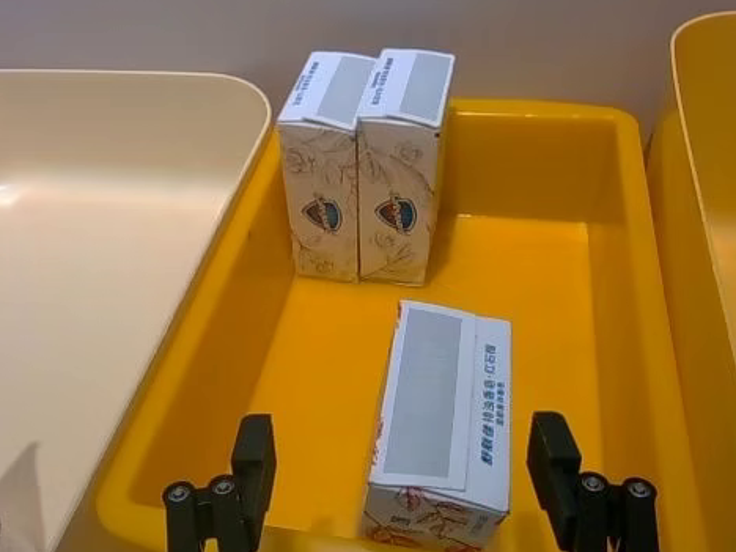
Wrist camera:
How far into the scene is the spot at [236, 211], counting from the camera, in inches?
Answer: 11 inches.
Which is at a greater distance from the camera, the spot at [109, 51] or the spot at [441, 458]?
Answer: The spot at [109, 51].
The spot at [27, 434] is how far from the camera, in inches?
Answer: 11 inches.
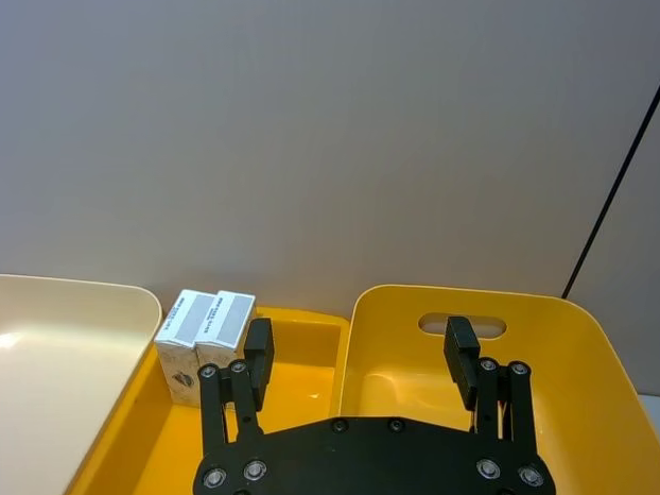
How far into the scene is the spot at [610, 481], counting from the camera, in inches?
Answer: 12 inches.
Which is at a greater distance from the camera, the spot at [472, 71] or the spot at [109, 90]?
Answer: The spot at [109, 90].
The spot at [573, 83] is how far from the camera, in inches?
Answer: 10 inches.
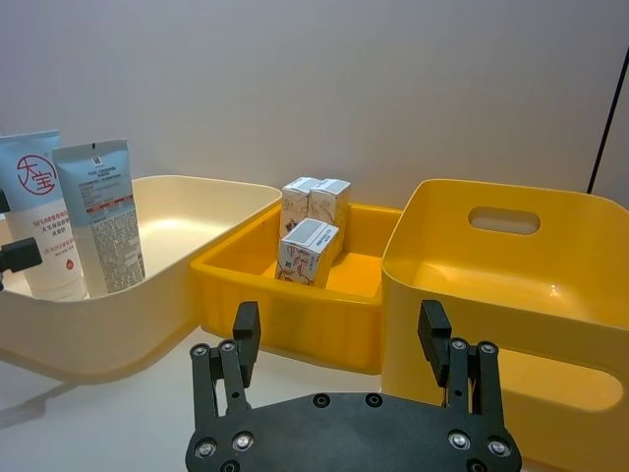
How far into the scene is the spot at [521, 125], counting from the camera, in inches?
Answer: 17 inches.
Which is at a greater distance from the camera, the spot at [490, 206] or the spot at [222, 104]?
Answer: The spot at [222, 104].
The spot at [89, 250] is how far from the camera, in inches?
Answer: 13 inches.
